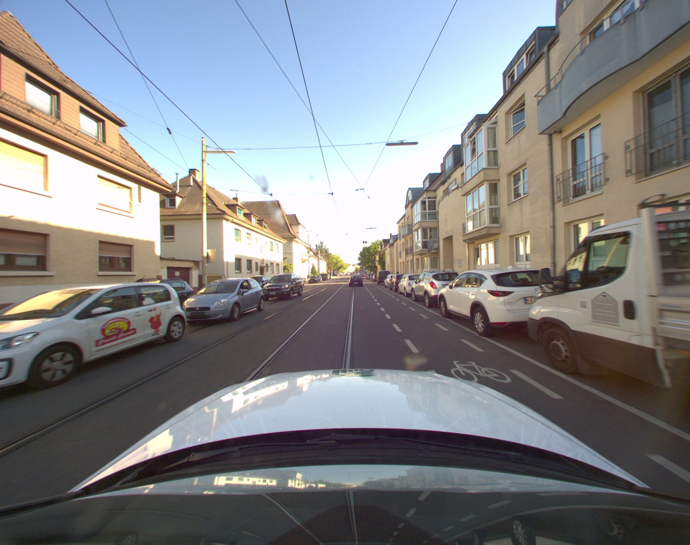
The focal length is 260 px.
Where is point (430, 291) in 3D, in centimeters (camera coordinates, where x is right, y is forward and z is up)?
(350, 1126, -90)

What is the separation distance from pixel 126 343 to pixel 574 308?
301 inches

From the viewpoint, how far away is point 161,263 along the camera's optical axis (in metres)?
15.5

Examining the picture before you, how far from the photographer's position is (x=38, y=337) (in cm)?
362

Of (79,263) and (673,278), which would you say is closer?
(673,278)

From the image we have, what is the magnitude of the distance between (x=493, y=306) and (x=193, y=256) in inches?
942

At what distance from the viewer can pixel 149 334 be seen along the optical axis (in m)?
5.47

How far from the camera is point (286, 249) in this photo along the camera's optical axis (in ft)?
159

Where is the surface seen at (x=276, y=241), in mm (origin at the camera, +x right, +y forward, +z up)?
(-10783, 37806, 4300)

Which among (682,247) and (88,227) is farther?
(88,227)

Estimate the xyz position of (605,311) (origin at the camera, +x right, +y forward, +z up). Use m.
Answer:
(3.19, 3.23, -0.50)

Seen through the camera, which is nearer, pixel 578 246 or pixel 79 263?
pixel 578 246

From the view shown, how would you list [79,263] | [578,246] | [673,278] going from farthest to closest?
1. [79,263]
2. [578,246]
3. [673,278]

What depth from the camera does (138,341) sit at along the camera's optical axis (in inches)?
202

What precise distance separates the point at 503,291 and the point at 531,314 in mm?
1163

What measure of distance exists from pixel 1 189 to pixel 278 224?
43.1m

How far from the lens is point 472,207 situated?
13671mm

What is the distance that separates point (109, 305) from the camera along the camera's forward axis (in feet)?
16.8

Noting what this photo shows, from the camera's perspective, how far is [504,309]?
5.72 metres

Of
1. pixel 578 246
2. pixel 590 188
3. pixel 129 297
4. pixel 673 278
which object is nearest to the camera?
pixel 673 278

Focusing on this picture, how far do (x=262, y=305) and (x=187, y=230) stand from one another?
16.2 metres

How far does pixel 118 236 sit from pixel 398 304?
1402 cm

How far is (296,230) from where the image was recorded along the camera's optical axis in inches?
2080
